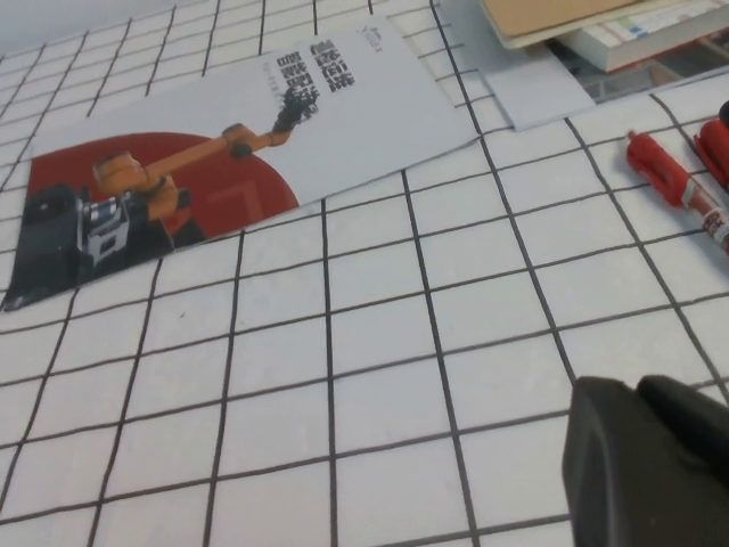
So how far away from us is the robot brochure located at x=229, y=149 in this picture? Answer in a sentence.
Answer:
I'd say 455 mm.
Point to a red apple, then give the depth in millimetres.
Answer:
I can't answer that: there isn't a red apple in the photo.
